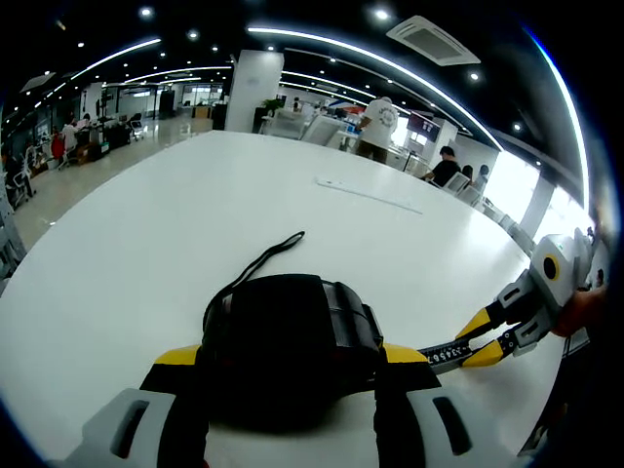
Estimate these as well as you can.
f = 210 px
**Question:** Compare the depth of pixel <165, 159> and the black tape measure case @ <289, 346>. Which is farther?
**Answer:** pixel <165, 159>

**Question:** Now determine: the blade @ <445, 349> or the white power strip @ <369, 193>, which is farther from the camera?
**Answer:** the white power strip

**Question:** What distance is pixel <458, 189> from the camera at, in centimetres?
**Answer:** 205.5 centimeters

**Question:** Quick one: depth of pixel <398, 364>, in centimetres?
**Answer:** 7.9 centimeters

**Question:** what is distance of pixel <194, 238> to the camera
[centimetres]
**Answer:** 21.1 centimeters

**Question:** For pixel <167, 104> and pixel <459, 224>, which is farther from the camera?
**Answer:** pixel <167, 104>

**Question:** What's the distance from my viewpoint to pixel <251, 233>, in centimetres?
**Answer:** 24.2 centimeters

